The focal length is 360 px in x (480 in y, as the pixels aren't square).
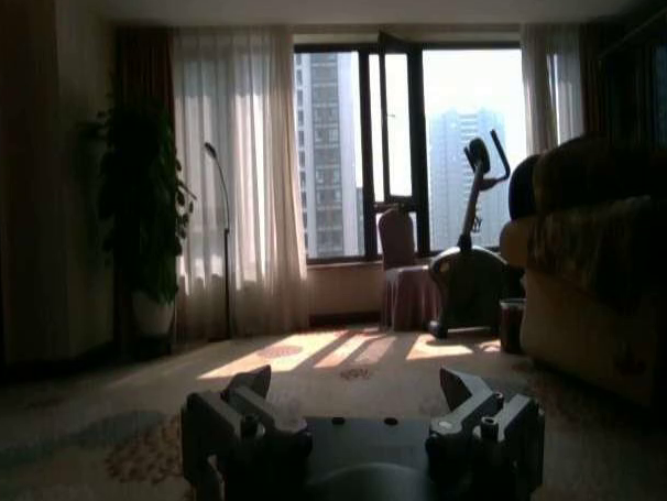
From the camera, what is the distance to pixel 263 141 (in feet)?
11.78

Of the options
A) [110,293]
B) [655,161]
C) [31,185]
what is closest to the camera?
[655,161]

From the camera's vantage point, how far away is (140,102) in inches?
109.96

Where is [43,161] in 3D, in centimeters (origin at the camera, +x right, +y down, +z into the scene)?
(-208.1, -48.0, 259.1)

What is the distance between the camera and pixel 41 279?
255.2 centimetres

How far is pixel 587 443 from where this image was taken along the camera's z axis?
1.21m

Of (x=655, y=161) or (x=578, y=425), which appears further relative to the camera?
(x=655, y=161)

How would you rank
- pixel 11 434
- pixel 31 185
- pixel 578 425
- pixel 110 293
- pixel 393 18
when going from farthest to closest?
pixel 393 18 > pixel 110 293 > pixel 31 185 > pixel 11 434 > pixel 578 425

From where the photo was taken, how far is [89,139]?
272.4cm

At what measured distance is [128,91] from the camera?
3329 millimetres

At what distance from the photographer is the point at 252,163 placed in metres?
3.57

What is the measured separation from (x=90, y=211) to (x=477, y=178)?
316.9cm

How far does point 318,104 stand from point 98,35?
6.602 ft

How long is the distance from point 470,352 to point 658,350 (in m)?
1.14

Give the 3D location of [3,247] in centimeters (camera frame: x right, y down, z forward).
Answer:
(-231.1, -1.6, 253.2)

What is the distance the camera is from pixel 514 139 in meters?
3.92

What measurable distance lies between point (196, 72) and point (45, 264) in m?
1.84

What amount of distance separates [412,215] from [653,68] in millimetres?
2340

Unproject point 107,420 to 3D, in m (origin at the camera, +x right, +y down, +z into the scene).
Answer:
(-1.086, 0.611, 1.714)

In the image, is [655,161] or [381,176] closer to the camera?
[655,161]

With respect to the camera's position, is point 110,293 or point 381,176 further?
point 381,176

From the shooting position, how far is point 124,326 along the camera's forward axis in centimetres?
307.2

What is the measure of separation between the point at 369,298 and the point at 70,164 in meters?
2.66
